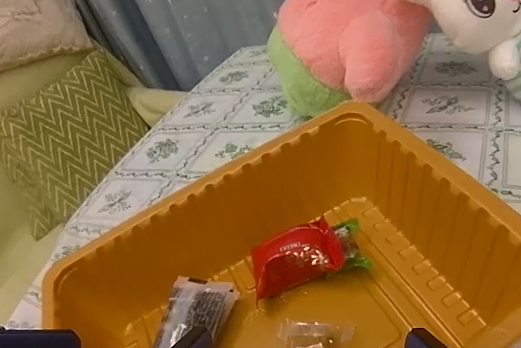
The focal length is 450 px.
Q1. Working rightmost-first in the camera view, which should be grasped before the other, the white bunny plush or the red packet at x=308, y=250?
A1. the white bunny plush

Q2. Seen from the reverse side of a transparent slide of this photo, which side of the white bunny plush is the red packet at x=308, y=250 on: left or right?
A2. right

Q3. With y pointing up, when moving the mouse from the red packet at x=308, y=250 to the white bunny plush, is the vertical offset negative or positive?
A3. positive

